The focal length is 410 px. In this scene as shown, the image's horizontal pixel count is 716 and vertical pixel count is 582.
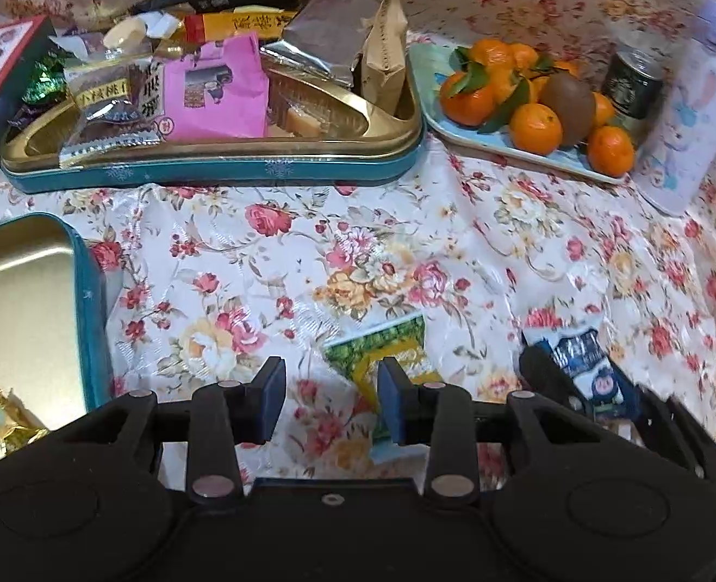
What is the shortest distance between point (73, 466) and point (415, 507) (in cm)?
6.0

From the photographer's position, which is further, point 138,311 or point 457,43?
point 457,43

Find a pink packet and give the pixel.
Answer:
(217, 92)

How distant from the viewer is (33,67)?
0.199 m

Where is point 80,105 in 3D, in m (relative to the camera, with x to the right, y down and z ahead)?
(-0.159, -0.106, 0.175)

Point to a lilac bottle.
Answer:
(690, 119)

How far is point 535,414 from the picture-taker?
0.288 ft

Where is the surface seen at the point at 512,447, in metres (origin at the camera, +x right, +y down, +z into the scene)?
(0.036, 0.036, 0.083)

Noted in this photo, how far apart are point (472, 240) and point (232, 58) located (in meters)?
0.178

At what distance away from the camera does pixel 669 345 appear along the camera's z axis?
0.221 metres

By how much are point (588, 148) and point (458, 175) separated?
0.425 feet

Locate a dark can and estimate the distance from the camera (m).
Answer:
(638, 86), 0.253 m

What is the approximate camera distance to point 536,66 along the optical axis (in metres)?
0.293

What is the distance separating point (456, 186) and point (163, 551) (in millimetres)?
236

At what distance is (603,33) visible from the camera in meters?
0.256

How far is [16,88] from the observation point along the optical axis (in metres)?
0.188

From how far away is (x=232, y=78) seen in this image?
0.208 metres

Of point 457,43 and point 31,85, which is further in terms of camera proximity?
point 457,43

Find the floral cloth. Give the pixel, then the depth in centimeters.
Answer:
(440, 244), 22.0 centimeters

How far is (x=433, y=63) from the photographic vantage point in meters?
0.301
